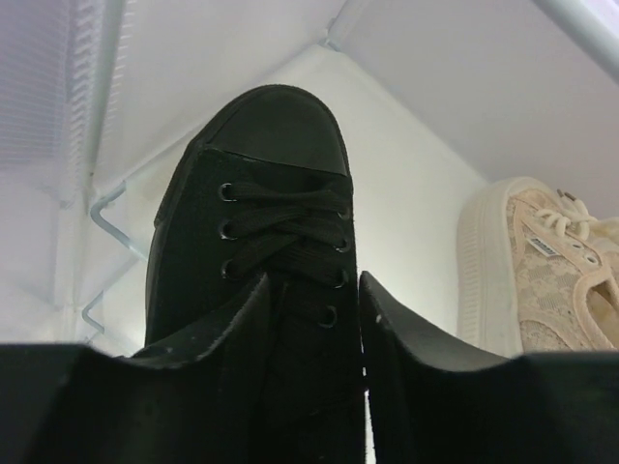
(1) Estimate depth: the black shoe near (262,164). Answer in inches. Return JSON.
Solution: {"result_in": 5.8}
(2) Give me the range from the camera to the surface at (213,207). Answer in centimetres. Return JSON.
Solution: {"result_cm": 13.7}
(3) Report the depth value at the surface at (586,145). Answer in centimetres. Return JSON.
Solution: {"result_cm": 31.4}
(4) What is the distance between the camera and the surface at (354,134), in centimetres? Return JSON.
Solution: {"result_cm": 29.8}
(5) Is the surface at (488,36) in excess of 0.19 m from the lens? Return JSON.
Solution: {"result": true}
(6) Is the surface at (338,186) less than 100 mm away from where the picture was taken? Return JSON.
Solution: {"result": false}
